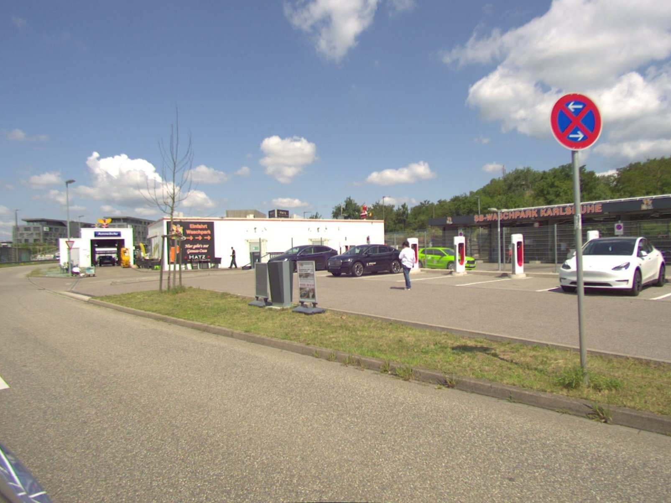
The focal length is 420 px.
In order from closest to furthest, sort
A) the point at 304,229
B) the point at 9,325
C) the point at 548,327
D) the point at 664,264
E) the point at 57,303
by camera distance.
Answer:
the point at 548,327
the point at 9,325
the point at 664,264
the point at 57,303
the point at 304,229

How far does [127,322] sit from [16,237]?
86.6 metres

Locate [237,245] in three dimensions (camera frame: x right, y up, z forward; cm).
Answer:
(-902, 57, 3847)

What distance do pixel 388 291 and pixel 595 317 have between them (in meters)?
7.29

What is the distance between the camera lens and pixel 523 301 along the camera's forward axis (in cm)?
1136

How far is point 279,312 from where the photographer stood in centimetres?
993

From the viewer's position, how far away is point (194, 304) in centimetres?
1237

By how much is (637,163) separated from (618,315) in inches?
3275

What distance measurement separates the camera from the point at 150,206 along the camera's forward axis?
43.4 feet

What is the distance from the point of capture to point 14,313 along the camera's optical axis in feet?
40.9

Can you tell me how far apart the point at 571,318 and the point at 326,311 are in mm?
5213

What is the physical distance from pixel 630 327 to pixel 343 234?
121 ft

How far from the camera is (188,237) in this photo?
3636cm

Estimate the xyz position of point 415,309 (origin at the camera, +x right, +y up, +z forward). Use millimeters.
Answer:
(1980, -1397, 10375)

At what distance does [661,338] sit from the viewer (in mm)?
6670

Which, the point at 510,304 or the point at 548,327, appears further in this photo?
the point at 510,304

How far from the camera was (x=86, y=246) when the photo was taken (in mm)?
48858

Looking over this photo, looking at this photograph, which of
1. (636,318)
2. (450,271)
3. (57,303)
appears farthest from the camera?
(450,271)

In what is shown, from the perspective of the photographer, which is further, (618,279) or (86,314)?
(86,314)

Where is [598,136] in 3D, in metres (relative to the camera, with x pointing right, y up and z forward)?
(2.84, 1.21, 4.52)

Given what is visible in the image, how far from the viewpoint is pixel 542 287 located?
47.4 ft

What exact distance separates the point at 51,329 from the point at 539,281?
15868 mm
